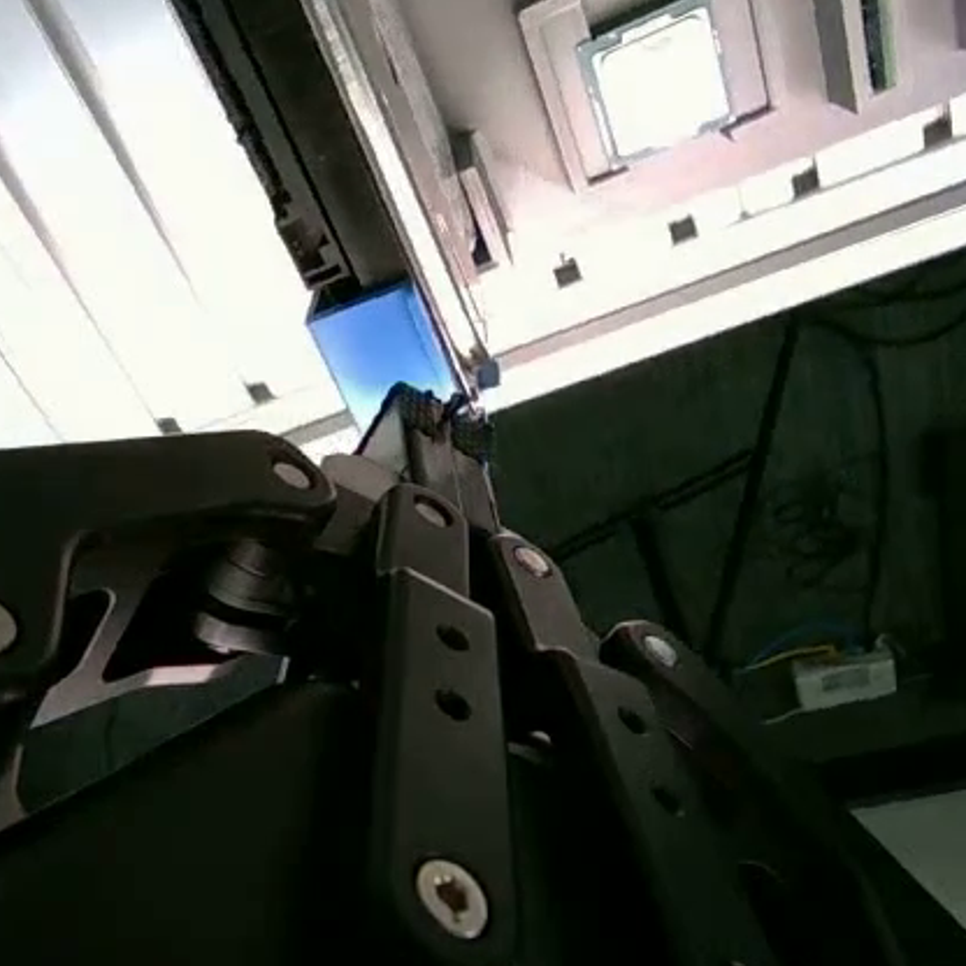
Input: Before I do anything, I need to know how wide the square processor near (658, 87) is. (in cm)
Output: 3.6
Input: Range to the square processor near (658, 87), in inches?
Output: 10.3
